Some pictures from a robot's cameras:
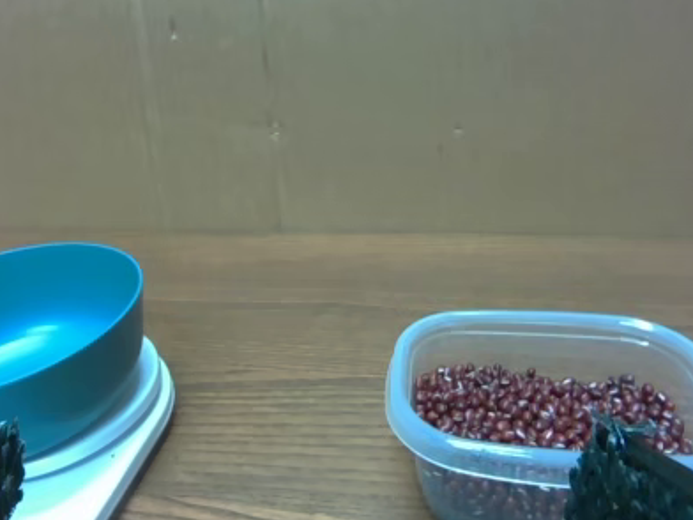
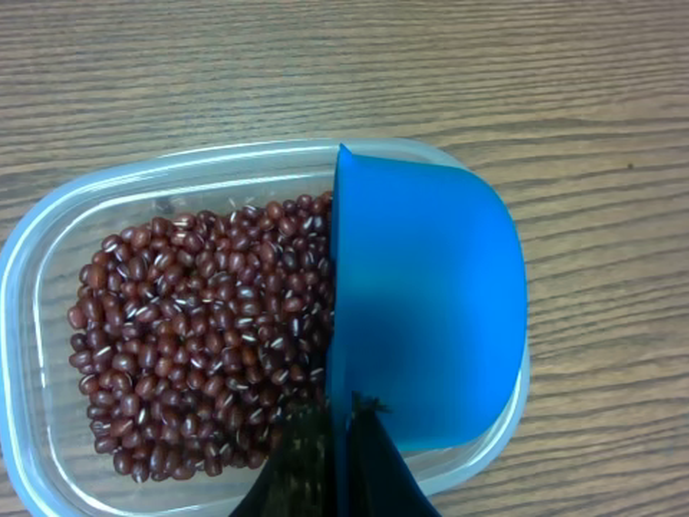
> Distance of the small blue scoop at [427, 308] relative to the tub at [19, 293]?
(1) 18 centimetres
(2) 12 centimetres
(2) 12 centimetres
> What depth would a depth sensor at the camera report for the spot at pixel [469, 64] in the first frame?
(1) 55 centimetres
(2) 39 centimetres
(1) 55 centimetres
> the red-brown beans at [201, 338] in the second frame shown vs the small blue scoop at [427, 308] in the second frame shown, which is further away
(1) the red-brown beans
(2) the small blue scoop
(1) the red-brown beans
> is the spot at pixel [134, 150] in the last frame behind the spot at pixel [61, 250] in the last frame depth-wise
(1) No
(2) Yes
(2) Yes
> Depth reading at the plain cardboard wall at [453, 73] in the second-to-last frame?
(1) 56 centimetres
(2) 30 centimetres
(1) 56 centimetres
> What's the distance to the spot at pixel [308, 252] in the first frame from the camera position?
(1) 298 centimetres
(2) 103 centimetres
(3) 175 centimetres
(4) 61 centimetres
(4) 61 centimetres
